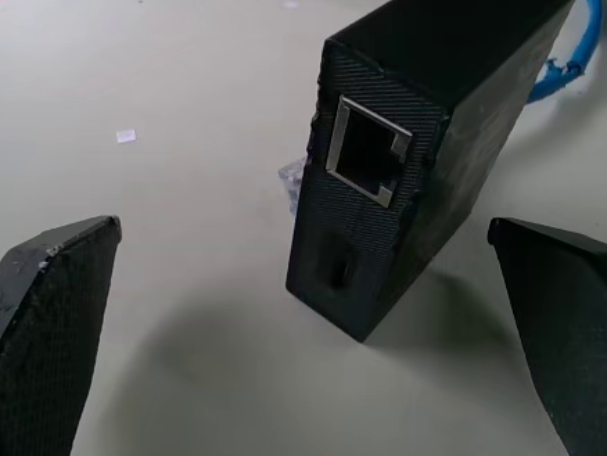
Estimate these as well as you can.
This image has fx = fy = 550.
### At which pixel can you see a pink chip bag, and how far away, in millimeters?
not in frame

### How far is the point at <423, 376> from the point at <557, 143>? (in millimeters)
80

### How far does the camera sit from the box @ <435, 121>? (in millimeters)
72

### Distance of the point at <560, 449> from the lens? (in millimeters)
95

